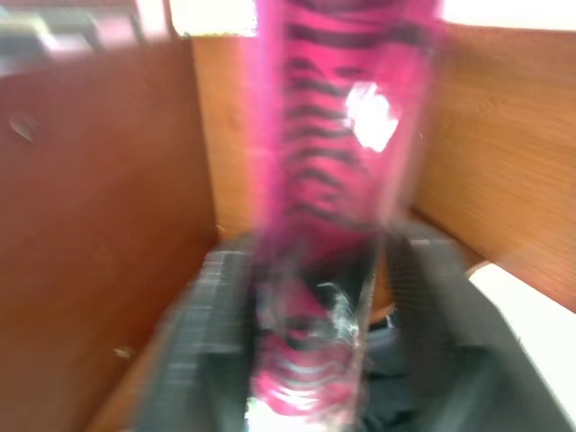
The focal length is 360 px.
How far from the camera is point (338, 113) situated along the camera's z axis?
6.4 centimetres

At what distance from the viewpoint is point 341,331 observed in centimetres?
8.4

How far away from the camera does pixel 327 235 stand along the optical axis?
7.6 centimetres

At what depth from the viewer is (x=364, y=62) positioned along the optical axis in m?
0.061

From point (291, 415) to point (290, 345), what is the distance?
2.2 cm

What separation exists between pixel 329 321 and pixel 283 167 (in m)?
0.039

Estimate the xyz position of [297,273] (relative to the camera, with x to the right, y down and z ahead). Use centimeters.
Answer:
(0.2, 1.2, 7.9)

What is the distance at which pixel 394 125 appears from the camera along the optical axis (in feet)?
0.216

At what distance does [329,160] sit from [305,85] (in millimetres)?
14

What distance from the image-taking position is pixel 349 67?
0.200ft

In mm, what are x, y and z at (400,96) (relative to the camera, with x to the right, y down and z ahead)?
(20, -22, 64)

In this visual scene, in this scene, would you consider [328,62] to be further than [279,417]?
No

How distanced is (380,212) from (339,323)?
2.9 cm

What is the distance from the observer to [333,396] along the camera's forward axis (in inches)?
3.50

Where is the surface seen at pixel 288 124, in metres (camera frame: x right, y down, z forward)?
(0.000, -0.017, 0.065)

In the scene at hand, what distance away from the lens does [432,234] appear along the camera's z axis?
0.242 feet

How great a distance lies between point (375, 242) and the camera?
0.078 meters

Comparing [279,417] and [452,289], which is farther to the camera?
[279,417]

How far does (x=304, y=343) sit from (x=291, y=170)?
0.042 metres
